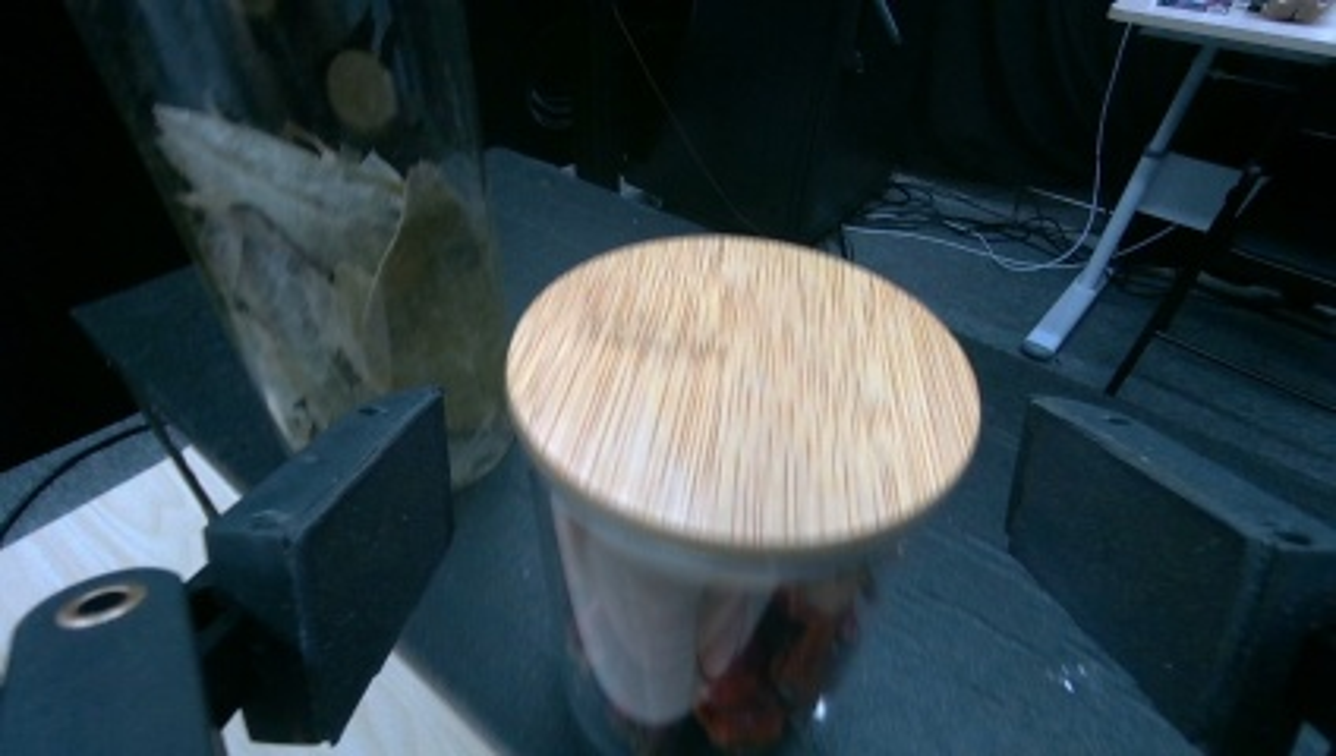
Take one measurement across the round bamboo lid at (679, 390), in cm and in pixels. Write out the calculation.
Real size ~ 6.3 cm
Edges: (510, 373), (976, 422)
Size in the image = sqrt((976 - 510)**2 + (422 - 373)**2) = 469 px
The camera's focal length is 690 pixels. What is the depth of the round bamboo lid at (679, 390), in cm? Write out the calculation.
Distance from the camera = focal length * real size / size in the image = 690 * 6.3 / 469 = 9.3 cm
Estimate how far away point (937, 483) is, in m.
0.083
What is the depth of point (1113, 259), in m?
1.800
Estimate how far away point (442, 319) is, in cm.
15.9
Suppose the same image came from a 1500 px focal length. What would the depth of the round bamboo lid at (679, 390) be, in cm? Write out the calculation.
Distance from the camera = focal length * real size / size in the image = 1500 * 6.3 / 469 = 20.1 cm
